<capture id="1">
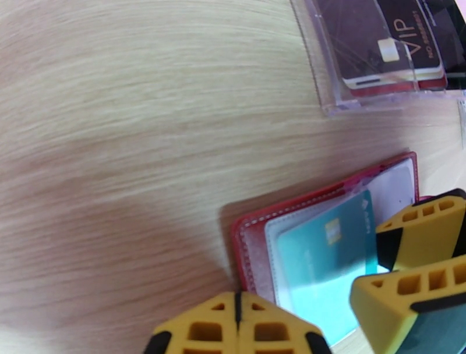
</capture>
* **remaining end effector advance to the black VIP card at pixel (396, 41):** 4 centimeters
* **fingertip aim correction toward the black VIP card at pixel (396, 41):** Right 7 centimeters / up 11 centimeters
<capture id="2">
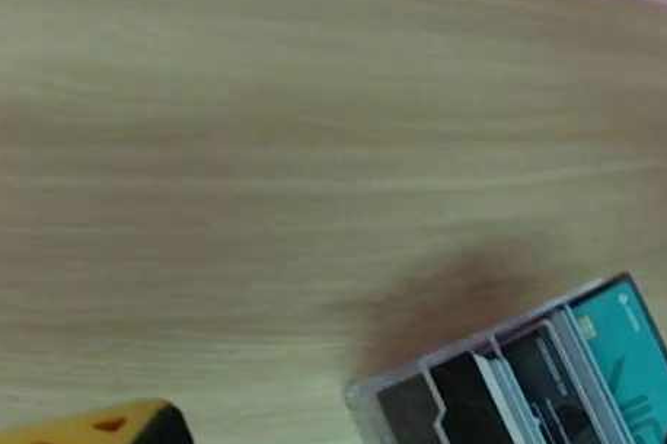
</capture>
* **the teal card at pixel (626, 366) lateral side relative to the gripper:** Right
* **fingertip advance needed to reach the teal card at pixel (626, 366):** 12 centimeters
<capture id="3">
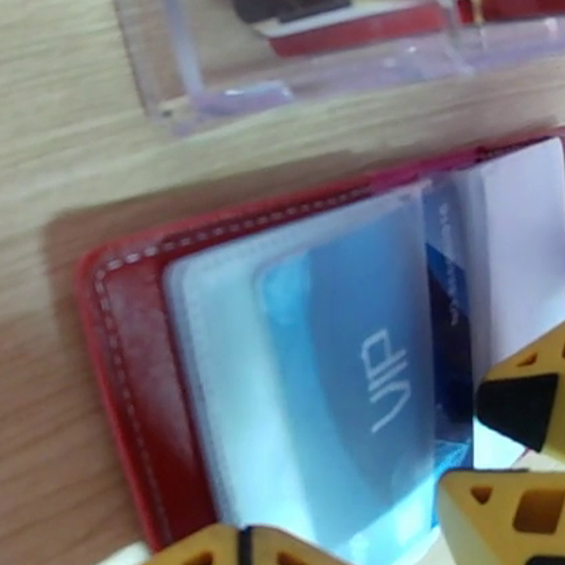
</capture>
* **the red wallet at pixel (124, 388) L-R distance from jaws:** Left 2 centimeters
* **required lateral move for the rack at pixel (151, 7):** Left
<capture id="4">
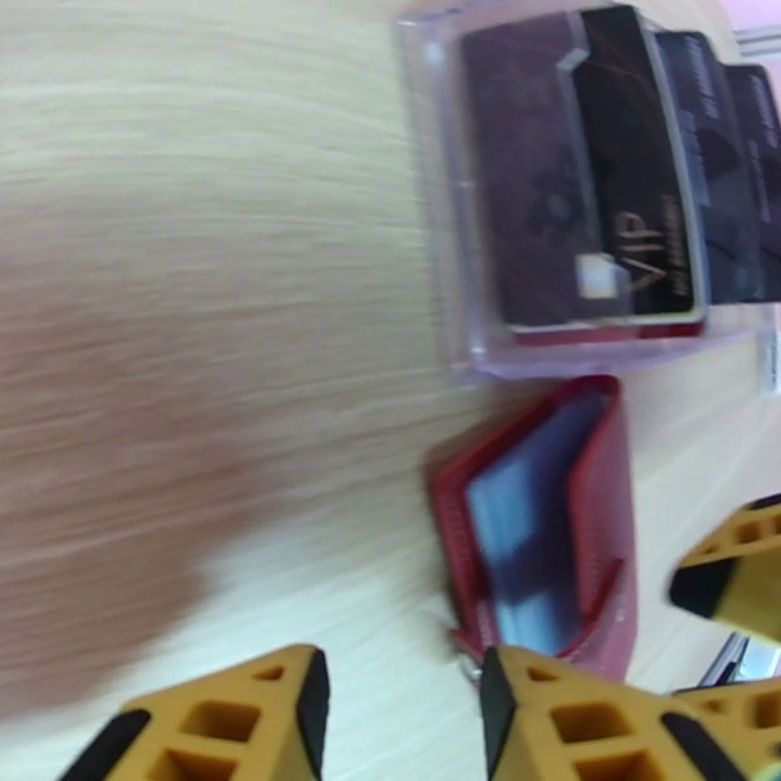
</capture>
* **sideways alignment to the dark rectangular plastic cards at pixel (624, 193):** Right 5 centimeters
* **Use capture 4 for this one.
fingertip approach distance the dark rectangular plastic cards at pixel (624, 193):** 7 centimeters
